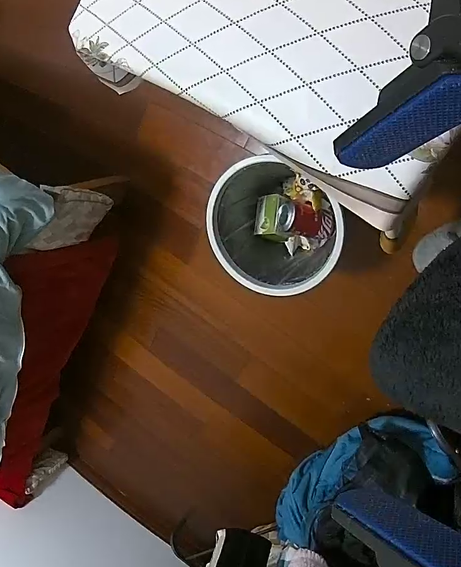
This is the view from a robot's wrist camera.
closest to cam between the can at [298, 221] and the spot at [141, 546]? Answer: can at [298, 221]
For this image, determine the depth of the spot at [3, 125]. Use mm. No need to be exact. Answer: 1250
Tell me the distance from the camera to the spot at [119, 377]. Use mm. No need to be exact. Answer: 1402
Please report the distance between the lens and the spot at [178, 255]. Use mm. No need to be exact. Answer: 1106
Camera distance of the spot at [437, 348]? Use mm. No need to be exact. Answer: 394
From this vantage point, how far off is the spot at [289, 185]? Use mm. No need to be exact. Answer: 827
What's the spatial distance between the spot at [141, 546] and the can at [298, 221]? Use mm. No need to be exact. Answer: 1754
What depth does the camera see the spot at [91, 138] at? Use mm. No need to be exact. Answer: 1096
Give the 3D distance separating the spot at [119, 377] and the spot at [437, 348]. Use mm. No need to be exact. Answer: 1237
